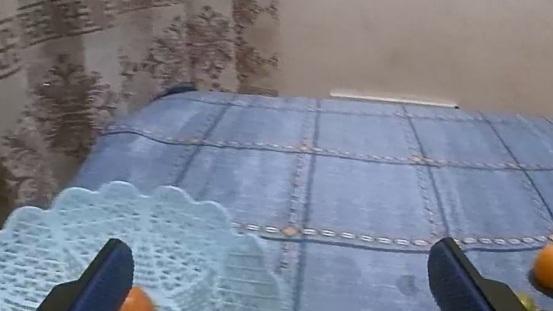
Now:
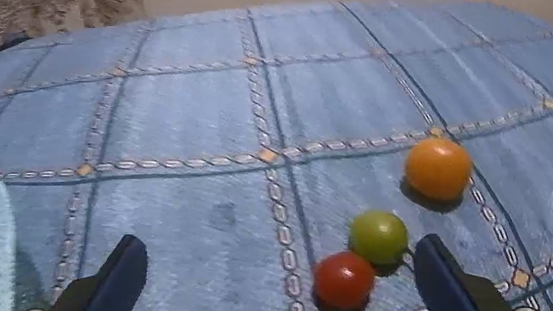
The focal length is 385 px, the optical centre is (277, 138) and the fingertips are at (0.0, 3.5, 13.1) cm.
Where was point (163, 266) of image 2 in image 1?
out of view
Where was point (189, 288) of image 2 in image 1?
out of view
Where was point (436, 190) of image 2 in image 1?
out of view
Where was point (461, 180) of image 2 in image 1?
out of view
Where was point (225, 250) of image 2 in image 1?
[409, 309]
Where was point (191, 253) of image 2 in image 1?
[386, 308]
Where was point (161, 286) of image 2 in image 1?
out of view
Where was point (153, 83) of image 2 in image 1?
[339, 165]
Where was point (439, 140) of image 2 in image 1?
out of view
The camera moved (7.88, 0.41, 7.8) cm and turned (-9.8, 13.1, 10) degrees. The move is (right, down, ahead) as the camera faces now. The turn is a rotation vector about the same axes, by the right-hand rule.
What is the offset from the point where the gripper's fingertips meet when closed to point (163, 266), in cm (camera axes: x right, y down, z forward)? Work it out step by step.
Same point in image 1: out of view, so can't triangulate
Estimated depth ≈ 18.9 cm
Right of the camera ≈ -6.0 cm
Down from the camera ≈ 6.8 cm
From the fingertips = (right, down, depth) - fingertips = (-6.0, 6.8, 18.9) - (0.0, 3.5, 13.1) = (-6.0, 3.3, 5.8) cm
If I closed now, would that point be between the fingertips? no
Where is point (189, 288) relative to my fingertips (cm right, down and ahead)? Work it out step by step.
Same point in image 1: out of view, so can't triangulate
Estimated depth ≈ 18.0 cm
Right of the camera ≈ -4.4 cm
Down from the camera ≈ 7.6 cm
From the fingertips = (right, down, depth) - fingertips = (-4.4, 7.6, 18.0) - (0.0, 3.5, 13.1) = (-4.4, 4.1, 4.9) cm
If I closed now, would that point be between the fingertips? no
